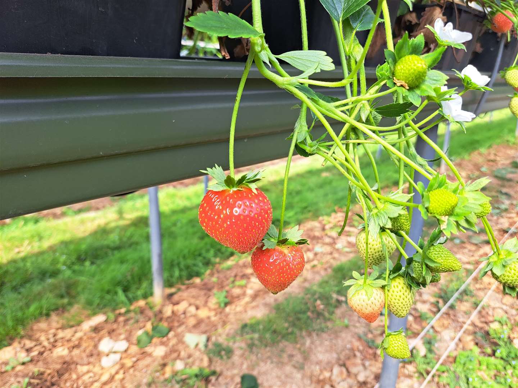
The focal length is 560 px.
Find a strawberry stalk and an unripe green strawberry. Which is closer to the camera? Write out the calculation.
Strawberry stalk: at (235, 110), depth ≈ 28.9 cm
Unripe green strawberry: at (400, 297), depth ≈ 34.8 cm
Depths: 28.9 < 34.8
Answer: strawberry stalk
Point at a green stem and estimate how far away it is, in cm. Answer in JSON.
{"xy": [287, 174], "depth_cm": 30.8}
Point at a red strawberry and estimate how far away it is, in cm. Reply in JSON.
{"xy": [235, 210], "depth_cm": 31.8}
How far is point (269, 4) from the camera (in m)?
0.418
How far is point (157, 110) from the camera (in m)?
0.359
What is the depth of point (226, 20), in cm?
26.5
